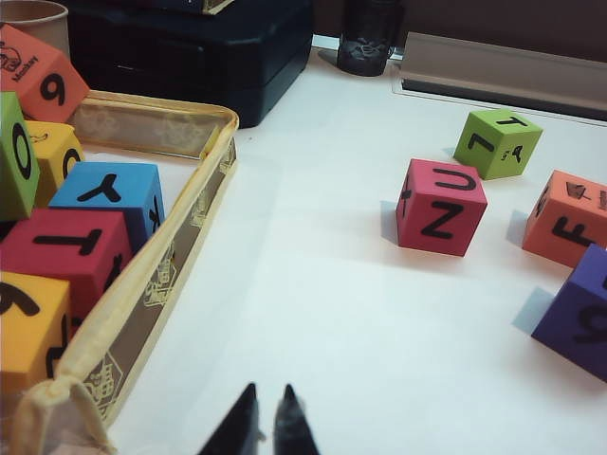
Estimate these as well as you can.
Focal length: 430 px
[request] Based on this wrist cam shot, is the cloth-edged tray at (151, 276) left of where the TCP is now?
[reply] Yes.
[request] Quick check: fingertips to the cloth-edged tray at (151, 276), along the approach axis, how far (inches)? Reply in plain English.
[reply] Depth-wise, along the approach, the cloth-edged tray at (151, 276) lies in front of the fingers by 4.3 inches.
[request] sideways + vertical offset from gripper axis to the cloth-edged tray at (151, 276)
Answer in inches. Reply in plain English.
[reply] To line the gripper up with the cloth-edged tray at (151, 276) in its own frame, it should move 2.8 inches to the left and 1.7 inches down.
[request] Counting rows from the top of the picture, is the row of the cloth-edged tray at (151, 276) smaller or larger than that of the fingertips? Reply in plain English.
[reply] The row number is smaller for the cloth-edged tray at (151, 276).
